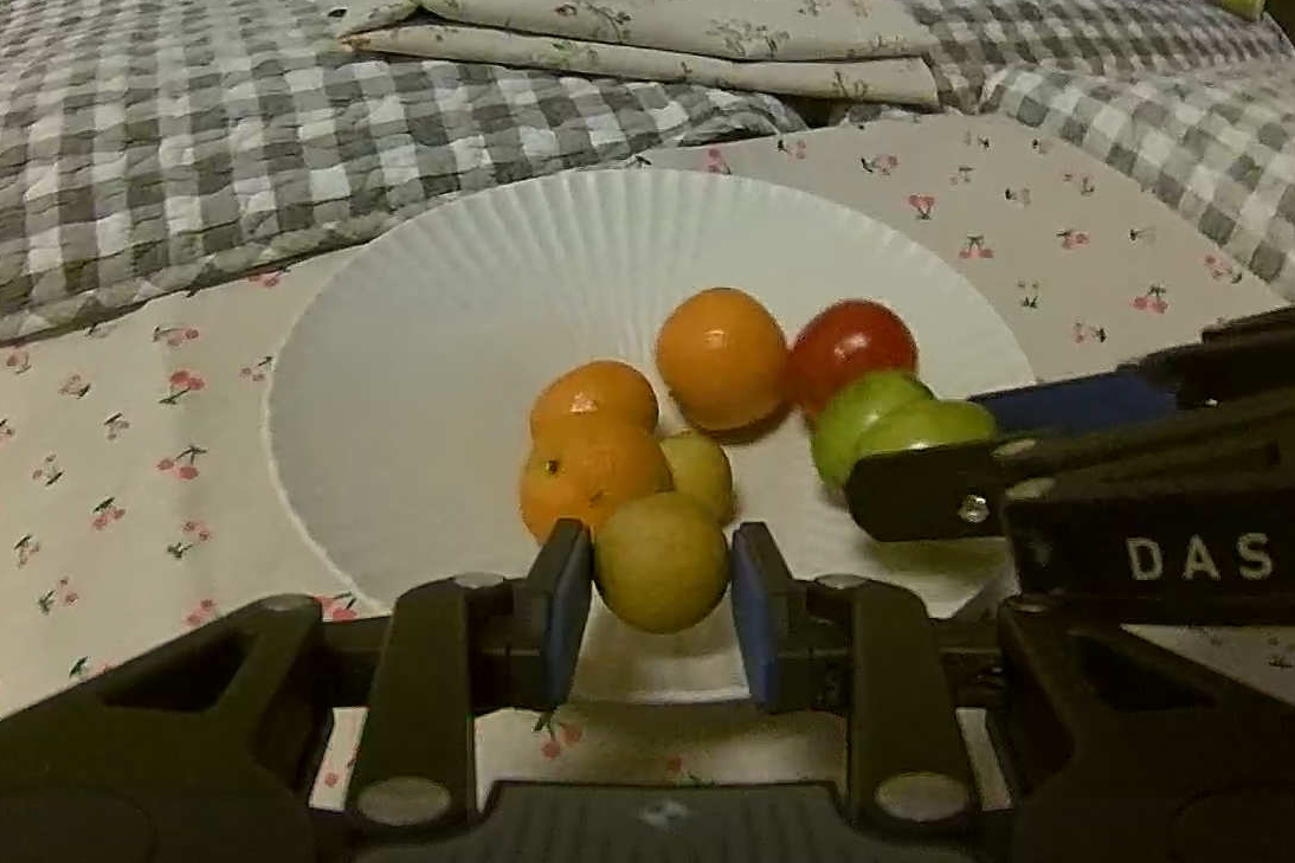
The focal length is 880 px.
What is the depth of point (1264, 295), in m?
0.30
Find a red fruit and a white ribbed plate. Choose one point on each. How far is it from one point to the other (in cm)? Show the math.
Red fruit: pixel (848, 342), depth ≈ 23.2 cm
White ribbed plate: pixel (407, 379), depth ≈ 25.4 cm
Offset in the image plane ≈ 12.5 cm
Depth offset = 25.4 − 23.2 = 2.2 cm
Total distance = √(offset in the image plane² + depth offset²) = √(12.5² + 2.2²) = 12.7 cm
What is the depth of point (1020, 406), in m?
0.20
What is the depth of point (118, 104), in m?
0.34
